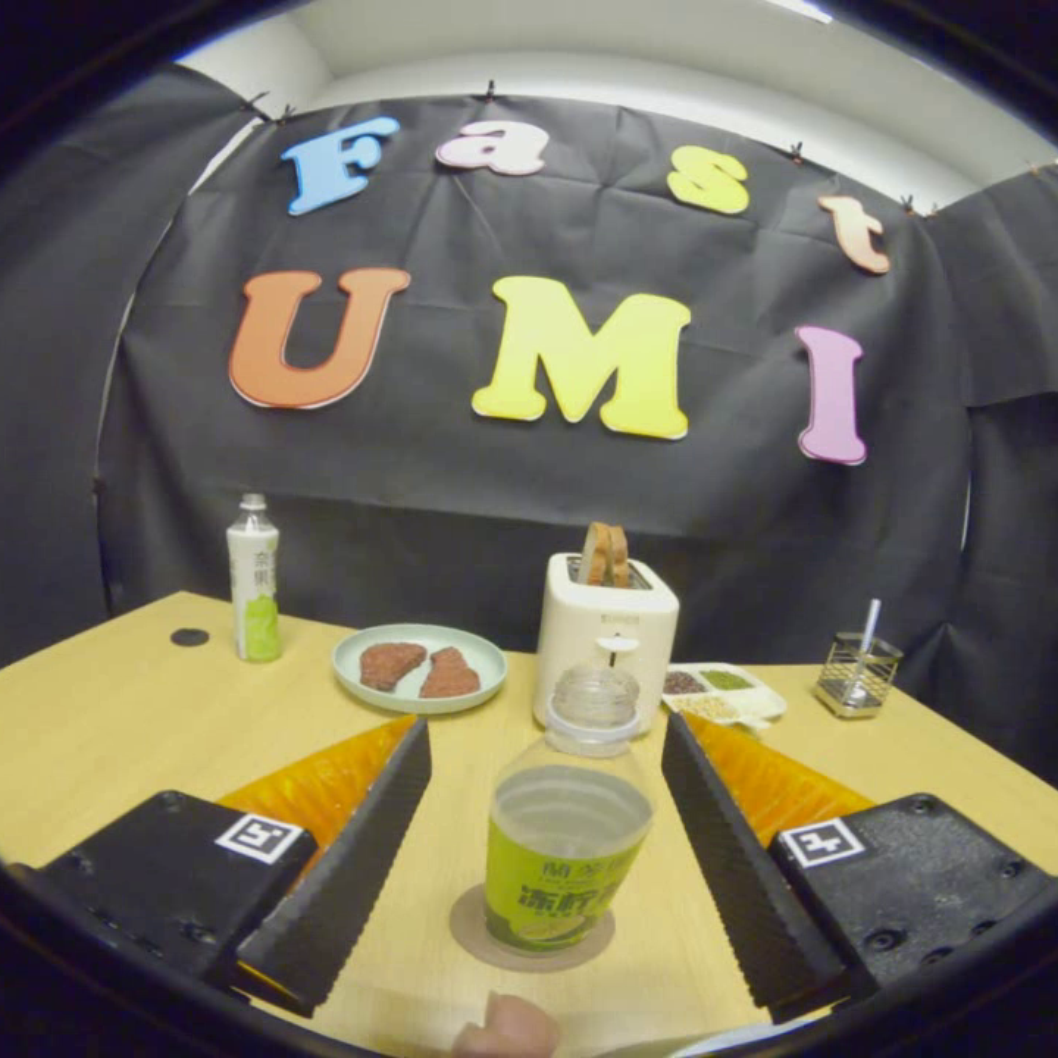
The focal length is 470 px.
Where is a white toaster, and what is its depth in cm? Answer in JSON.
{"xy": [607, 626], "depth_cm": 39.9}
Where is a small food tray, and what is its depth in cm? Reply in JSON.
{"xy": [738, 700], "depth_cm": 49.9}
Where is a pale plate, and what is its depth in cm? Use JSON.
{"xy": [437, 637], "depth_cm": 58.5}
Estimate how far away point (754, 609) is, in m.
0.747
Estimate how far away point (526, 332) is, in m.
0.673
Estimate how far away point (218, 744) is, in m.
0.275
